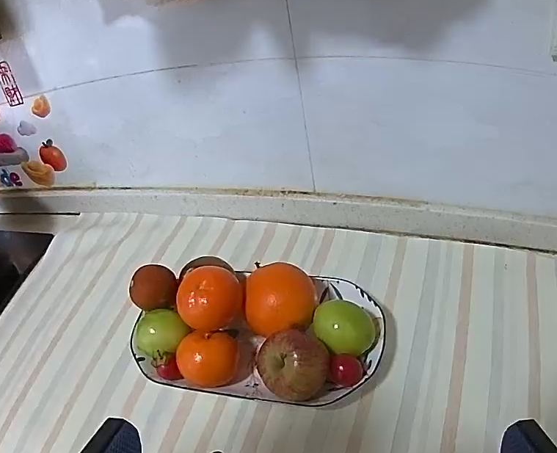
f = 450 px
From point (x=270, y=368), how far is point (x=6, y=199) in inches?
28

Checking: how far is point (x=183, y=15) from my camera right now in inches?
19

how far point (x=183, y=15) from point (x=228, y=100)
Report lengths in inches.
5

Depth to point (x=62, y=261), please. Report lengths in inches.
26

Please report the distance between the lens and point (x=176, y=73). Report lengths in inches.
21

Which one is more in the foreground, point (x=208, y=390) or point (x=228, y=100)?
point (x=208, y=390)

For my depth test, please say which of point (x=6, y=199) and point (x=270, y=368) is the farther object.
point (x=6, y=199)

